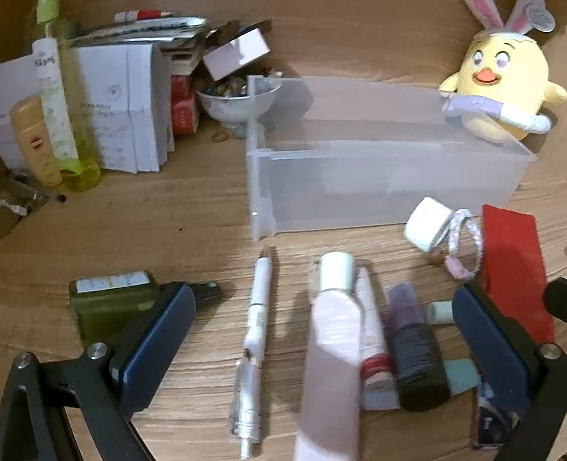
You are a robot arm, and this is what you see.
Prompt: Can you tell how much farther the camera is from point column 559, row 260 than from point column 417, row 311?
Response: 0.053 m

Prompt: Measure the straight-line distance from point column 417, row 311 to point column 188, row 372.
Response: 0.137 m

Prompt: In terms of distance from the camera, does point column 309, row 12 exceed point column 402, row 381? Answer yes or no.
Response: yes

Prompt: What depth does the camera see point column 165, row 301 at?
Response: 0.096 m

